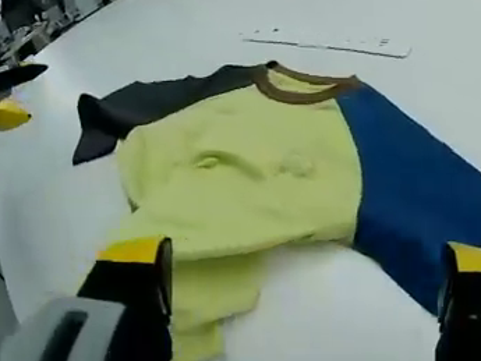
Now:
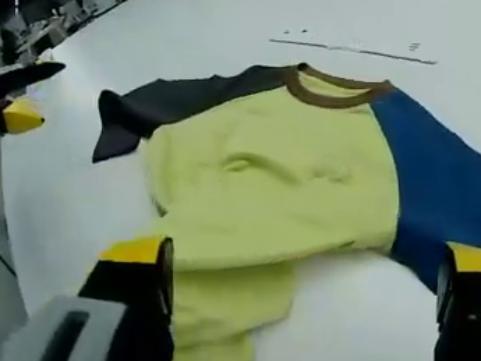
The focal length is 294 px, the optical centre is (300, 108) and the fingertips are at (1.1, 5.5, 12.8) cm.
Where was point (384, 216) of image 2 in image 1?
[345, 208]
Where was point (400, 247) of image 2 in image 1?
[363, 238]
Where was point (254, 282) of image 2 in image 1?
[221, 273]
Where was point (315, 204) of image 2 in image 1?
[280, 198]
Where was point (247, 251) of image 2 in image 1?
[215, 244]
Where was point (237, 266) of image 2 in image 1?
[203, 258]
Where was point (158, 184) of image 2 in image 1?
[132, 184]
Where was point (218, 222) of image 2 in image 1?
[186, 217]
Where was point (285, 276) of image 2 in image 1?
[250, 268]
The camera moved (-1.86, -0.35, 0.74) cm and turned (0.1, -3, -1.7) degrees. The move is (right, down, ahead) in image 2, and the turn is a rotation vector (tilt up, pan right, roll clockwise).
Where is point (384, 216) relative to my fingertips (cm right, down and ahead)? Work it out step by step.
In image 1: (345, 208)
Lens distortion: too large to triangulate
Depth ~ 20.1 cm
Right of the camera ~ 6.2 cm
Down from the camera ~ 8.0 cm
From the fingertips = (right, down, depth) - fingertips = (6.2, 8.0, 20.1) - (1.1, 5.5, 12.8) = (5.1, 2.5, 7.3) cm
Would the fingertips close on that exact spot? no
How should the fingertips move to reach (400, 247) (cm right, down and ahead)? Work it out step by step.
In image 1: (363, 238)
Lens distortion: too large to triangulate
Depth ~ 18.4 cm
Right of the camera ~ 7.1 cm
Down from the camera ~ 9.9 cm
From the fingertips = (right, down, depth) - fingertips = (7.1, 9.9, 18.4) - (1.1, 5.5, 12.8) = (6.0, 4.4, 5.6) cm
Would the fingertips close on that exact spot? no
